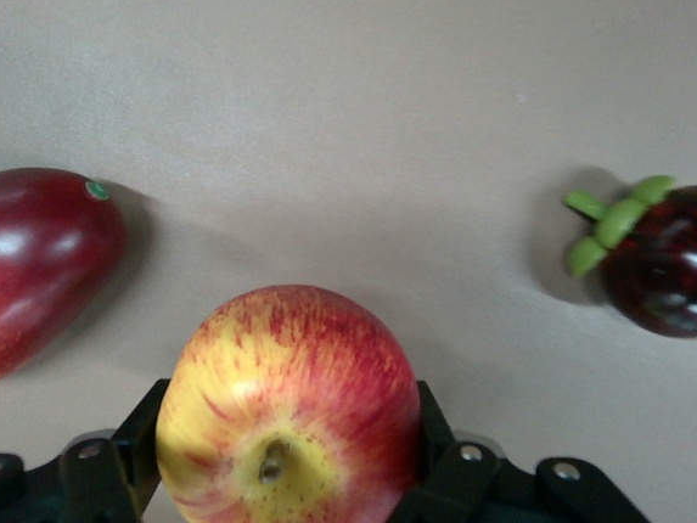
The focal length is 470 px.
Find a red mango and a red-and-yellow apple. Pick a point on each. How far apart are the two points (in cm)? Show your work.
Red mango: at (13, 269), depth ≈ 16.5 cm
Red-and-yellow apple: at (294, 401), depth ≈ 11.0 cm
Offset in the image plane ≈ 10.6 cm
Depth offset = 16.5 - 11.0 = 5.5 cm
Distance = √(offset in the image plane² + depth offset²) = √(10.6² + 5.5²) = 11.9 cm
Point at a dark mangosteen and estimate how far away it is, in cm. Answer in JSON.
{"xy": [659, 259], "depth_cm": 17.8}
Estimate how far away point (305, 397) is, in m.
0.110
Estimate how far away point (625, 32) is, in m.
0.215
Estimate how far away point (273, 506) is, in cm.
11.5
